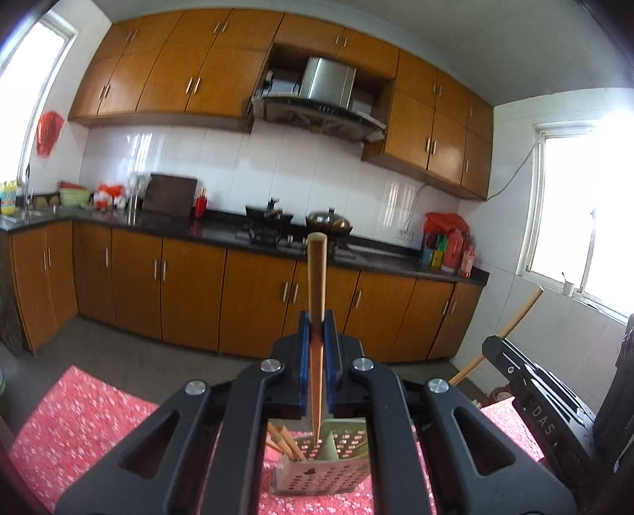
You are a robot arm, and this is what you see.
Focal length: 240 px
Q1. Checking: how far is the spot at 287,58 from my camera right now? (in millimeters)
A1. 1285

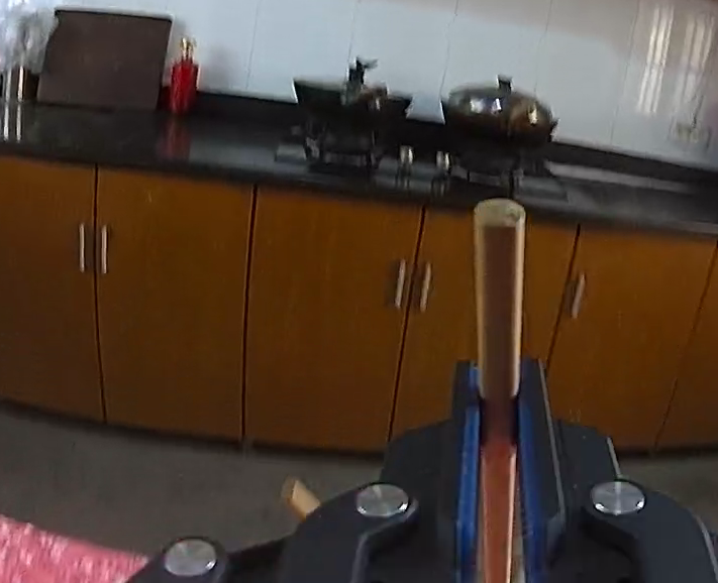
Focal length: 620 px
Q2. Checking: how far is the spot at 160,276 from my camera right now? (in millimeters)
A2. 1374

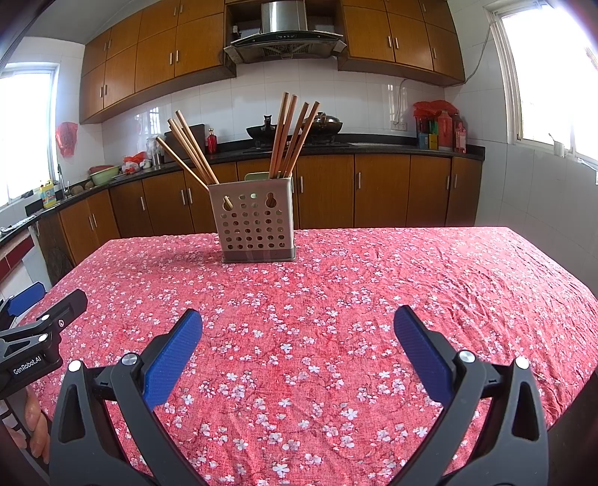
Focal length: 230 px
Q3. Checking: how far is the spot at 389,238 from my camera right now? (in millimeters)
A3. 452

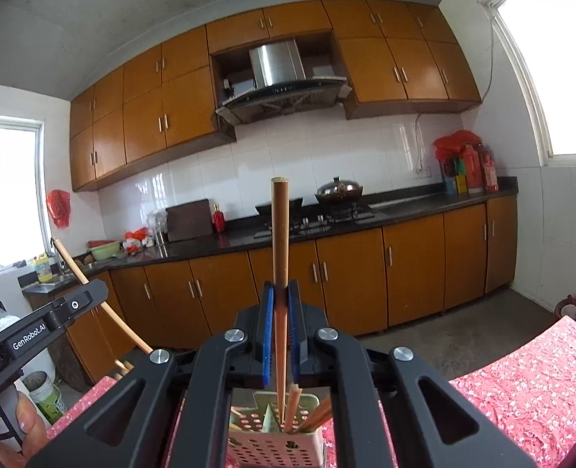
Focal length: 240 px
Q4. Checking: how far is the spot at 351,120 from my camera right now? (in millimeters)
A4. 1667

